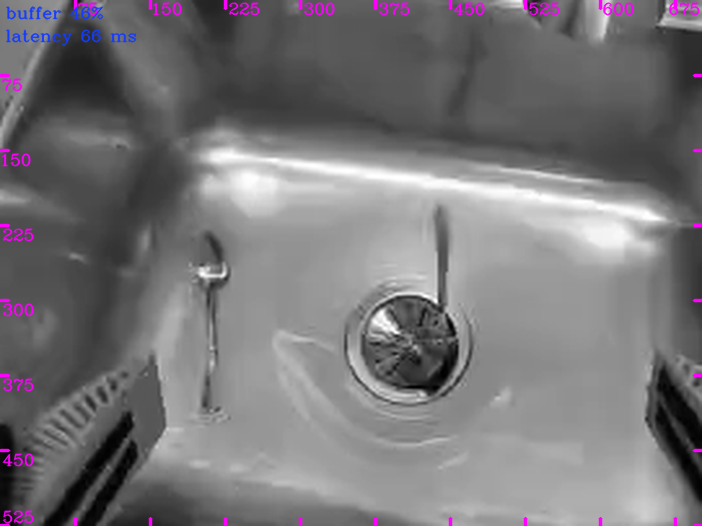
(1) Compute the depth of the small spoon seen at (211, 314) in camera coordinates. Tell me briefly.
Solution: It's roughly 22.8 inches from the lens.
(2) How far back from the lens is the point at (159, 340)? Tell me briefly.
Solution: Close to 22.3 inches.
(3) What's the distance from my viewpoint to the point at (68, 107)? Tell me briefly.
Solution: 17.5 inches.
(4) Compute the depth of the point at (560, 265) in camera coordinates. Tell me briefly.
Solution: About 22.7 inches.
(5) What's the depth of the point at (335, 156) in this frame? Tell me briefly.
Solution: Estimated at 23.6 inches.
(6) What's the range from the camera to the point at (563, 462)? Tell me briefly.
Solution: The depth is 20.6 inches.
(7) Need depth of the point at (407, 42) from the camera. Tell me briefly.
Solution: 18.7 inches.
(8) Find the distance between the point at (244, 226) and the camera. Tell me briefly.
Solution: About 23.6 inches from the camera.
